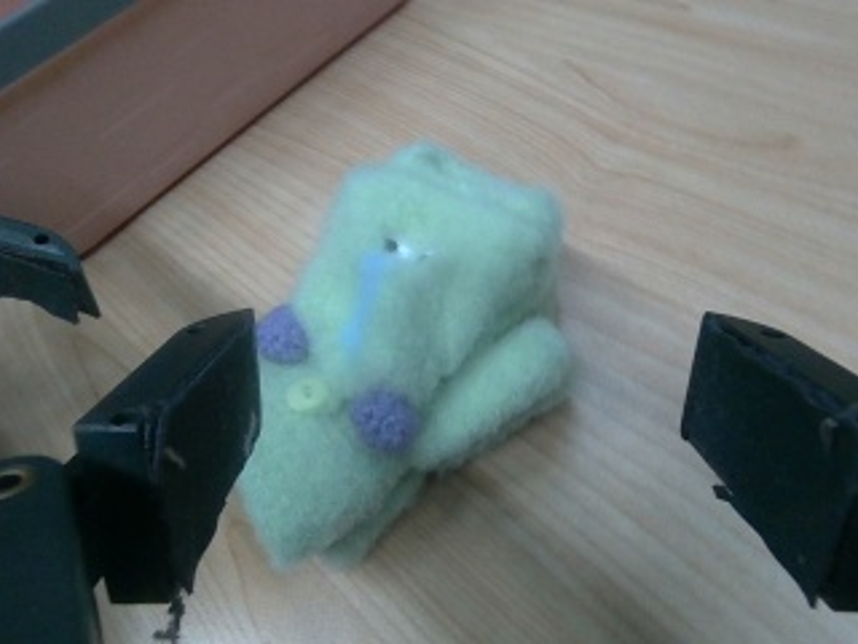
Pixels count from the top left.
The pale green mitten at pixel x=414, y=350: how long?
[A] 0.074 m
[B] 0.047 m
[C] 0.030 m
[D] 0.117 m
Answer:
D
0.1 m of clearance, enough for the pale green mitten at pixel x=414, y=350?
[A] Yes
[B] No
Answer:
A
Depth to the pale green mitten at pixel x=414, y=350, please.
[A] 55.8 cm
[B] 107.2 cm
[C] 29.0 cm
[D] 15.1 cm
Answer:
D
